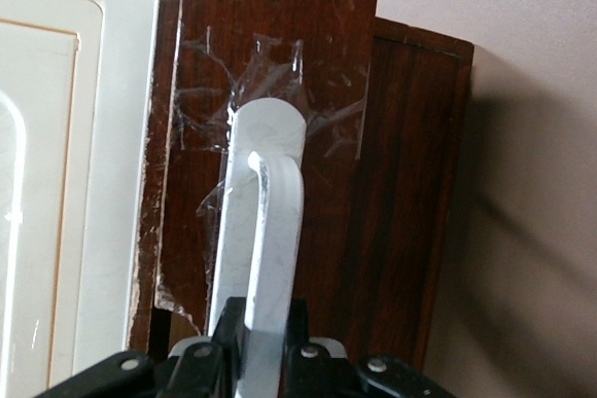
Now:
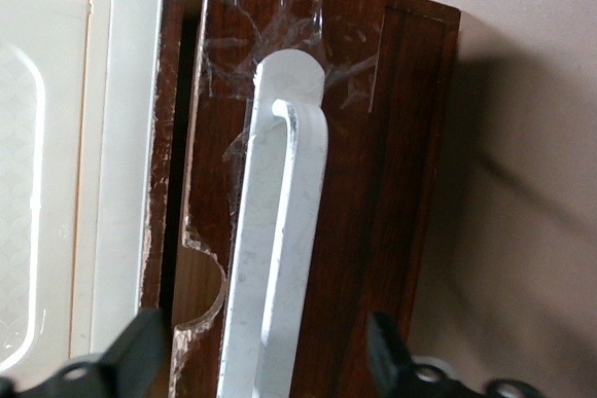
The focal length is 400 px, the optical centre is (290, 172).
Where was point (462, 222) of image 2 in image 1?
[480, 273]
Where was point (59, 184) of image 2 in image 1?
[39, 234]
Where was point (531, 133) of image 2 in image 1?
[558, 181]
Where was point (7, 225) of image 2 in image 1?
out of view
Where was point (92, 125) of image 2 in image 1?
[77, 170]
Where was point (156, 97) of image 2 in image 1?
[148, 139]
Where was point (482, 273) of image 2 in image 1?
[503, 332]
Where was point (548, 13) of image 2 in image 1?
[573, 52]
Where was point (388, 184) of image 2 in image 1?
[398, 229]
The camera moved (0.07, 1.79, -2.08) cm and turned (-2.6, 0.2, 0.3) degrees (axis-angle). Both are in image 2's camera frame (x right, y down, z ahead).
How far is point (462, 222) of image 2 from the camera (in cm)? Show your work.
Same point in image 1: (480, 273)
Lens distortion: small
Without the rotation = (480, 273) rotated by (2.6, -0.2, -0.3) degrees = (477, 253)
Disparity in y = 253 − 222 = 31 px
Pixels from centre = 253 − 172 = 81 px
Depth = (focal length × move down − pixels from centre × move ahead) / disparity = (400 × 1.79 − 81 × (-2.08)) / 31 = (716 − (-168.48)) / 31 = 884.48 / 31 = 28.5 cm
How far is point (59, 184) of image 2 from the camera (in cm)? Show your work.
Same point in image 1: (39, 234)
Lens distortion: small
Without the rotation = (39, 234) rotated by (2.6, -0.2, -0.3) degrees = (39, 217)
Disparity in y = 217 − 184 = 33 px
Pixels from centre = 217 − 172 = 45 px
Depth = (focal length × move down − pixels from centre × move ahead) / disparity = (400 × 1.79 − 45 × (-2.08)) / 33 = (716 − (-93.6)) / 33 = 809.6 / 33 = 24.5 cm
